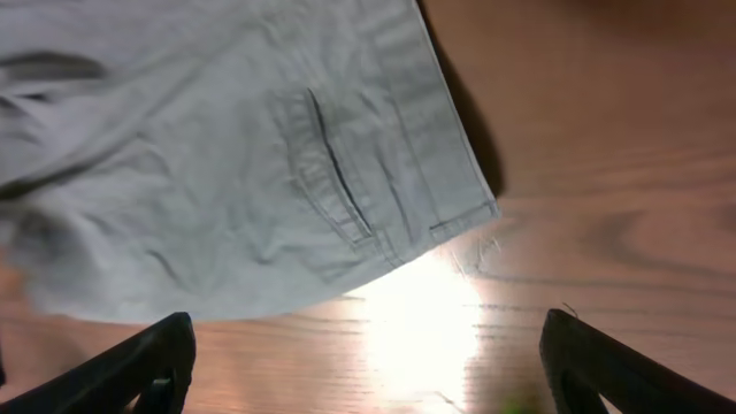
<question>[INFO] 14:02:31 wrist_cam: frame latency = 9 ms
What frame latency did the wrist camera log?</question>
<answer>The logged frame latency was 9 ms.</answer>
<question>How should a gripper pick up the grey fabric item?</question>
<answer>Pinch a fold or edge and lift gently.</answer>
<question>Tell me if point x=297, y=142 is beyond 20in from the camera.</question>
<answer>No</answer>
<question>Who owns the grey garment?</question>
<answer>The photo can't tell.</answer>
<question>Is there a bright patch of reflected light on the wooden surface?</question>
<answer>Yes, a bright glare shows on the wood.</answer>
